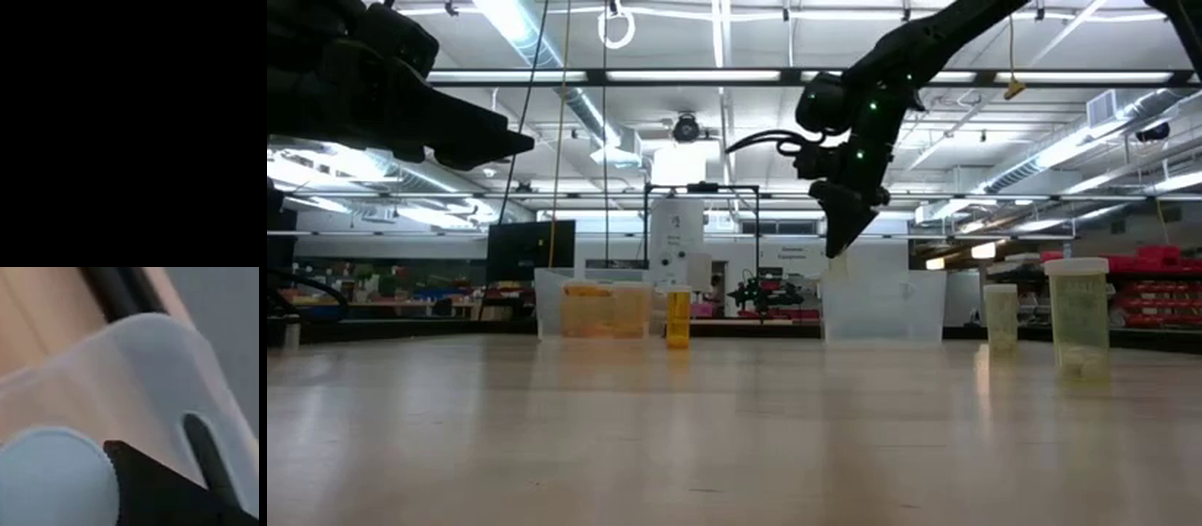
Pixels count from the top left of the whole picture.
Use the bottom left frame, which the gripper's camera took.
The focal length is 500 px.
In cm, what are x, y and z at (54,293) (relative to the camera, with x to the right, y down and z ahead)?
(-3.6, -4.9, 23.7)

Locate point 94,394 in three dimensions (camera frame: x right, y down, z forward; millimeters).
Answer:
(-17, -1, 243)

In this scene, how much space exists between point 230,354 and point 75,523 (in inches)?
44.44

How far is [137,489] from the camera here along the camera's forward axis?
0.090m

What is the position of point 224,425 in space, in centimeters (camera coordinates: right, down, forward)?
(3.2, 1.0, 19.5)

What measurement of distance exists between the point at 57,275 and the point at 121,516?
16.5 cm

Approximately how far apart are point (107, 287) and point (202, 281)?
0.974 m

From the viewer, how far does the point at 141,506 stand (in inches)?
3.47

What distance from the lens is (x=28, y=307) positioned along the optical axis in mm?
232

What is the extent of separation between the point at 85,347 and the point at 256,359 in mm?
1033

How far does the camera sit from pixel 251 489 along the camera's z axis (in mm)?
201

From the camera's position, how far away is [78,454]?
0.332 feet

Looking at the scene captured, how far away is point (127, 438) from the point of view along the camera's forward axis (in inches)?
9.84

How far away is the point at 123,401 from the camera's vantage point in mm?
250

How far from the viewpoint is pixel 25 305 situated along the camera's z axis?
0.758 ft

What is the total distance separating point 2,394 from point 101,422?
50 millimetres

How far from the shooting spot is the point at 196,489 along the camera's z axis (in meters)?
0.087
